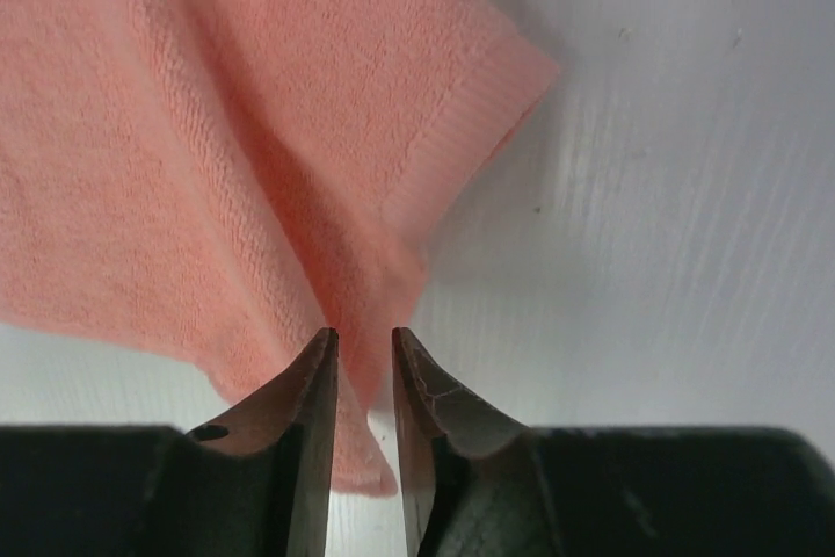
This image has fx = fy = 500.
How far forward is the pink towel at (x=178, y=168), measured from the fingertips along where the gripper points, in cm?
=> Approximately 5.3 centimetres.
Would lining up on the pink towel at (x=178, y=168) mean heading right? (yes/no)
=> no
